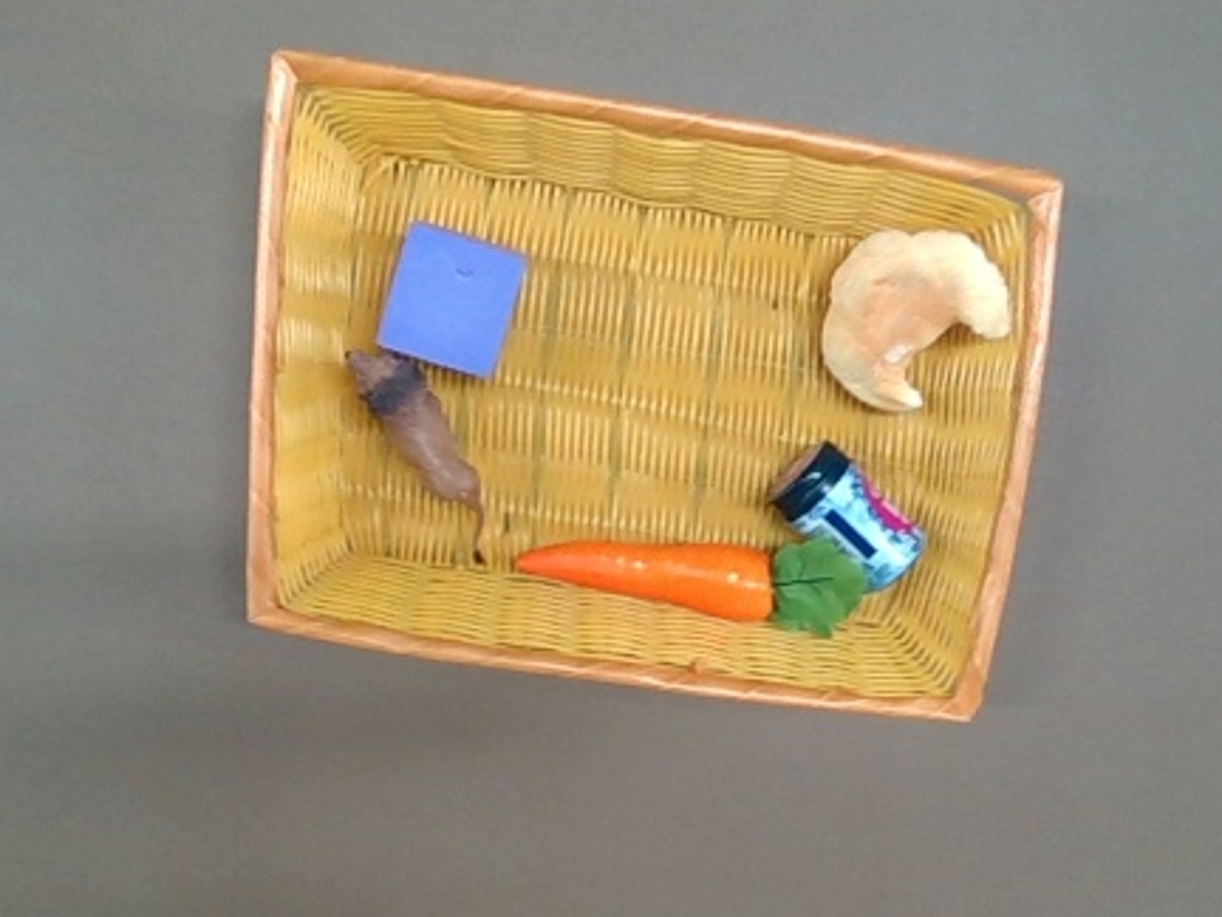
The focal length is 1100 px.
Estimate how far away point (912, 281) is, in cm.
55.2
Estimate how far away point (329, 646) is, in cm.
63.5
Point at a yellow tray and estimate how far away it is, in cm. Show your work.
Location: (660, 383)
Opposite edges: (255, 339), (1031, 450)
Apparent size = √((1031 - 255)² + (450 - 339)²) = 784 px
Physical size ≈ 39.6 cm
Depth = focal length · physical size / apparent size = 1100 · 39.6 / 784 = 55.6 cm
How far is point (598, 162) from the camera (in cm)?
56.1
